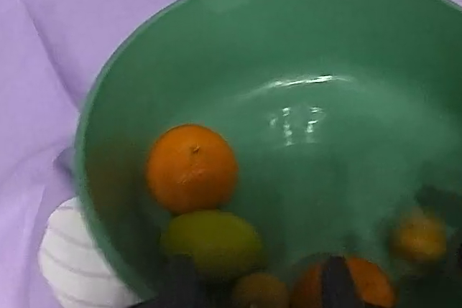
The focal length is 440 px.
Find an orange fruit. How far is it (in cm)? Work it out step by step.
Position in the image: (192, 166)
Endpoints: (145, 175), (236, 160)
Size in the image = sqrt((236 - 145)^2 + (175 - 160)^2) = 92 px
Physical size ≈ 4.5 cm
Depth = focal length * physical size / size in the image = 440 * 4.5 / 92 = 21.5 cm
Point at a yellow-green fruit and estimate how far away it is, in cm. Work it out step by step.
Position in the image: (224, 248)
Endpoints: (175, 217), (255, 269)
Size in the image = sqrt((255 - 175)^2 + (269 - 217)^2) = 95 px
Physical size ≈ 4.3 cm
Depth = focal length * physical size / size in the image = 440 * 4.3 / 95 = 19.9 cm
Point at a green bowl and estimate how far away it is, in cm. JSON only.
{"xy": [360, 99], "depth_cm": 26.2}
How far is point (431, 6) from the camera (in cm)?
21.5
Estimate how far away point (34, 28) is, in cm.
31.7
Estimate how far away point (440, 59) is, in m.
0.23
